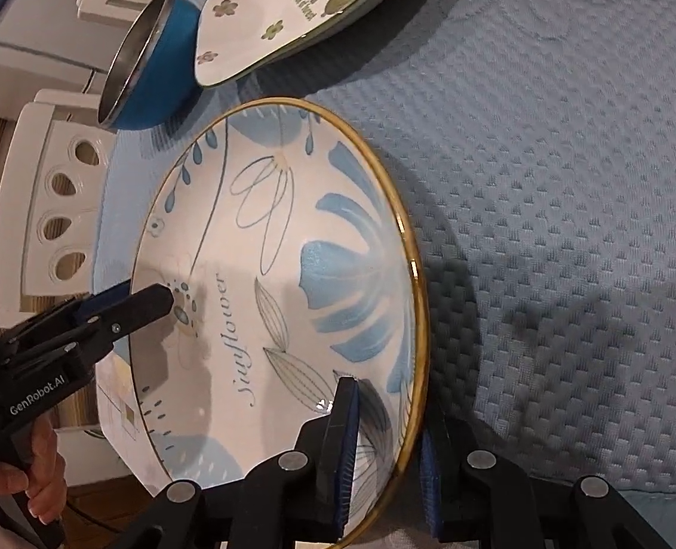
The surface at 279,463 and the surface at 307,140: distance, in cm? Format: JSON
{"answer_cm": 10.6}

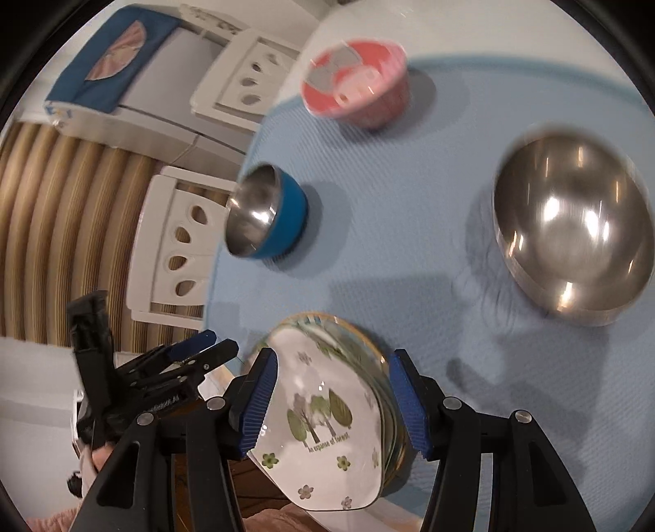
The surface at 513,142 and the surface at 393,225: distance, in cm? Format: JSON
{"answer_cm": 14.2}

